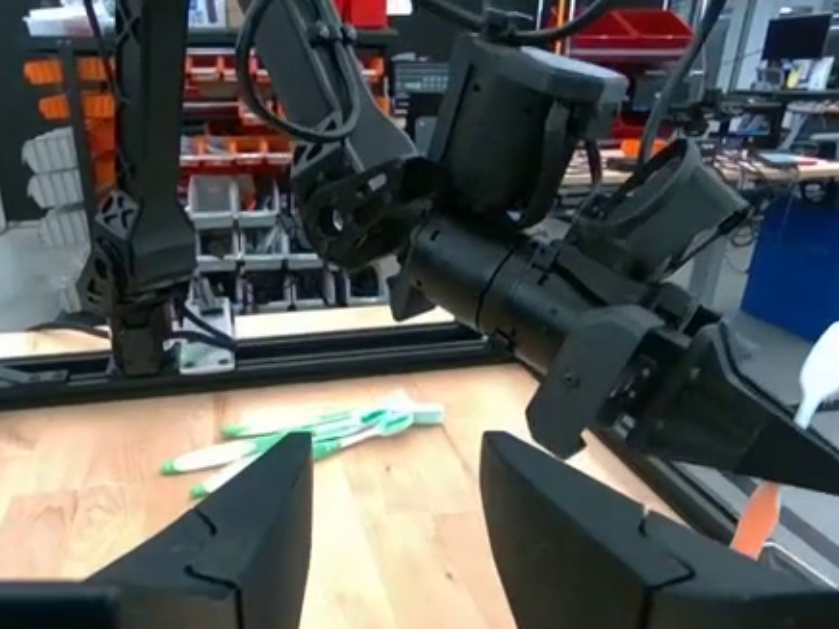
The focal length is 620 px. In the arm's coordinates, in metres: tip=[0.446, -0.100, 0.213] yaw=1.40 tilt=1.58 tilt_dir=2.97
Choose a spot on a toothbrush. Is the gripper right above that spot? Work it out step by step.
Toothbrush: at (826, 383)
Where the gripper would land: below the image
Error right in the image ≈ 0.167 m
Error up in the image ≈ 0.105 m
Image right, in the arm's axes = (cos(yaw), sin(yaw)) = (cos(1.40), sin(1.40)) = (0.170, 0.985)
Image up, in the arm's axes = (-sin(yaw), cos(yaw)) = (-0.985, 0.170)
Move = error right × image right + error up × image up = 0.167 × (0.170, 0.985) + 0.105 × (-0.985, 0.170) = (-0.075, 0.182) m
New position = tip + move = (0.446, -0.100) + (-0.075, 0.182) = (0.371, 0.082) m
Length of the move = √((-0.075)² + 0.182²) = 0.197 m
Lined up (within 0.02 m)? 0.197 ≥ 0.02, so no
